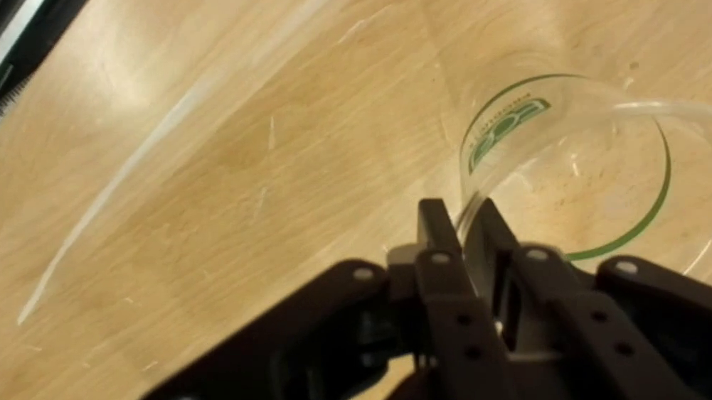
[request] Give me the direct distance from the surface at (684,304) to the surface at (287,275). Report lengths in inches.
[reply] 8.8in.
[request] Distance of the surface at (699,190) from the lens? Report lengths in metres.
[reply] 0.253m.
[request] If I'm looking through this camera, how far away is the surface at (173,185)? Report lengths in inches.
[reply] 10.9in.
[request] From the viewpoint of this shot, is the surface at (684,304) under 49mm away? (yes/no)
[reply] No.
